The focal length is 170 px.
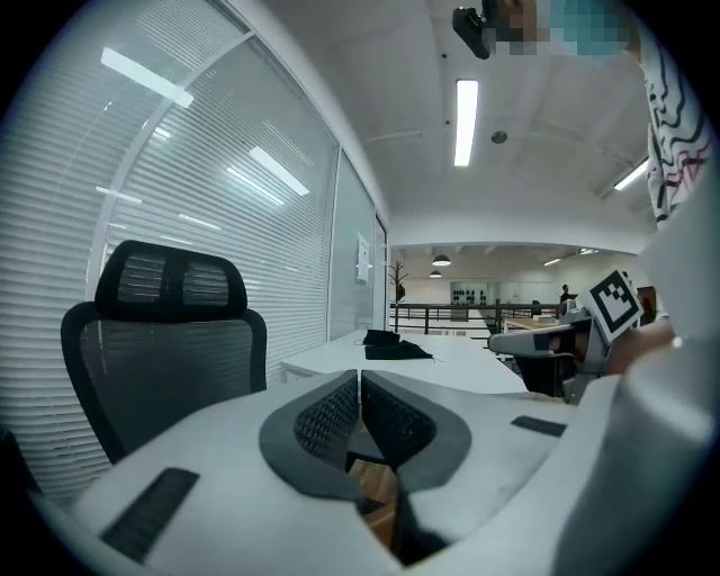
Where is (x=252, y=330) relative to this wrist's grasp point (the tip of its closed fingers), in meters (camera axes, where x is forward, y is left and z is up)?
(0.355, 0.331, -0.077)

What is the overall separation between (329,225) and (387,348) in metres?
0.894

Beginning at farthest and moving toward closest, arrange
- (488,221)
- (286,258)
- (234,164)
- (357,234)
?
(488,221) > (357,234) > (286,258) > (234,164)

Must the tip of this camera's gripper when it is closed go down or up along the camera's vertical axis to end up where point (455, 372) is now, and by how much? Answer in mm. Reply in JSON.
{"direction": "down", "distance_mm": 301}

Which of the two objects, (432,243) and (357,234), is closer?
(357,234)

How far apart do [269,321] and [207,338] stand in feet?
1.102

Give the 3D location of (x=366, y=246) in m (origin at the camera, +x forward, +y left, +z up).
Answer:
(1.874, -0.087, 0.457)

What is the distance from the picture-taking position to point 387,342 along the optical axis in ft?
3.551

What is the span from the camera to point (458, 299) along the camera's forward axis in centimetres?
372.0

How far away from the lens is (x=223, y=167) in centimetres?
43.5

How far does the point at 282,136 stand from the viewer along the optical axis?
2.210 feet

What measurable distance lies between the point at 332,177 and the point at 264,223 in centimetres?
80.7

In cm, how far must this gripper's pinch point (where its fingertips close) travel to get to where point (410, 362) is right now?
75.6

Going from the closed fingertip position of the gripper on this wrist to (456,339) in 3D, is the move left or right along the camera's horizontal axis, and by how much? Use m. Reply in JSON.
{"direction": "right", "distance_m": 0.762}

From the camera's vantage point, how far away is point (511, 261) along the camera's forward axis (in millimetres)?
3263

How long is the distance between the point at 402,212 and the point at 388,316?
2033mm

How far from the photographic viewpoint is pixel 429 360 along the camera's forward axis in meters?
0.774

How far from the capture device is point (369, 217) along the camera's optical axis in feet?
6.833

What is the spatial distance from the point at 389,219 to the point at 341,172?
200.9 cm

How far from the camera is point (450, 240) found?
9.271 feet

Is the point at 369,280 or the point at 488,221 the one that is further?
the point at 488,221

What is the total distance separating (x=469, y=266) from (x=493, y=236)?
118.4cm

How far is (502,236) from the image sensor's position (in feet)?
8.162

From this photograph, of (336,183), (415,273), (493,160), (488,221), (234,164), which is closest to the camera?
(234,164)

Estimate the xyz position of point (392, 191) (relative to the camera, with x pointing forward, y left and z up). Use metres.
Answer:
(3.174, -0.686, 1.959)

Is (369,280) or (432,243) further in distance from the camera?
(432,243)

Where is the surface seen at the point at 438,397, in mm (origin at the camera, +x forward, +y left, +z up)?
(68, -38, -52)
